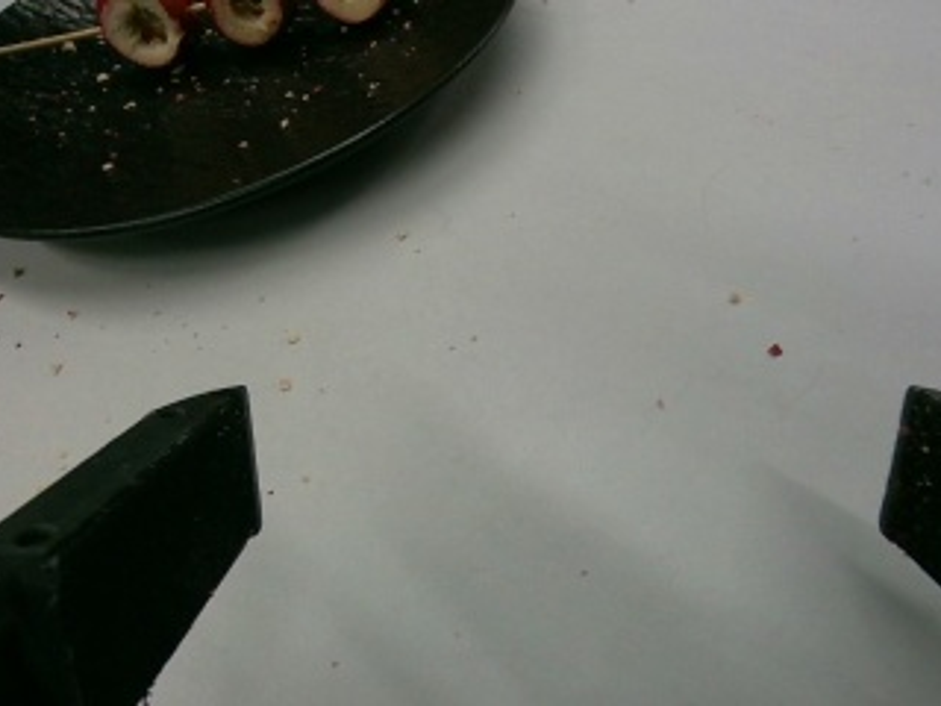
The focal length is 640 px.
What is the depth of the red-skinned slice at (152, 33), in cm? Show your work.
Physical size ≈ 2.5 cm
Endpoints: (104, 33), (183, 33)
Size in the image = 183 - 104 = 79 px
Depth = focal length · physical size / size in the image = 640 · 2.5 / 79 = 20.3 cm
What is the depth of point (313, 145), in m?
0.17
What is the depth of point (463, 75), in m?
0.21
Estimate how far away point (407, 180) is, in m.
0.18
